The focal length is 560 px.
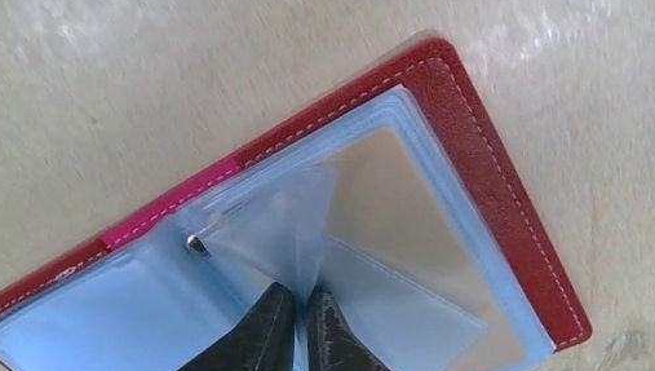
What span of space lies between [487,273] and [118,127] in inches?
4.13

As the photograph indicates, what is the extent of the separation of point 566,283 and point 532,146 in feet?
0.152

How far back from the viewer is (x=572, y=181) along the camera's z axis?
143 mm

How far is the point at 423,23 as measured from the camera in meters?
0.125

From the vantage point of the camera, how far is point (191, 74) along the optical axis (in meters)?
0.130

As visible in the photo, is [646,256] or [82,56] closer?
[82,56]

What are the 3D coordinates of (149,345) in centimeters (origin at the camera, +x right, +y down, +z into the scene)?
(-5.2, 4.7, 16.1)

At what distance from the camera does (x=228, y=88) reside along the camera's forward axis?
0.131 meters

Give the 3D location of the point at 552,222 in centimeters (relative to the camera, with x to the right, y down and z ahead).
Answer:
(6.1, 1.0, 14.9)

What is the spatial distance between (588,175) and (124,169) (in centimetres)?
11.9

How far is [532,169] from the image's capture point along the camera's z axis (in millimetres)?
141

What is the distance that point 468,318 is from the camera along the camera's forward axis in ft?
0.529

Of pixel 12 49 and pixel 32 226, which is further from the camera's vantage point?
pixel 32 226

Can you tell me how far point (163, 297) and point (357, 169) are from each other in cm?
6.5

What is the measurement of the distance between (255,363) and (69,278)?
8.9 centimetres

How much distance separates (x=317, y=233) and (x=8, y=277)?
9.0 cm

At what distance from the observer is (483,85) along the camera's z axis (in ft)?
0.430

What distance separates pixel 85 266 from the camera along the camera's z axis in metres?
0.154

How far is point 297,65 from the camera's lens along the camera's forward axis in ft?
0.423

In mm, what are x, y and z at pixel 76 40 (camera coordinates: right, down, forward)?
(-57, -33, 126)

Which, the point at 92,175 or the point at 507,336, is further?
the point at 507,336
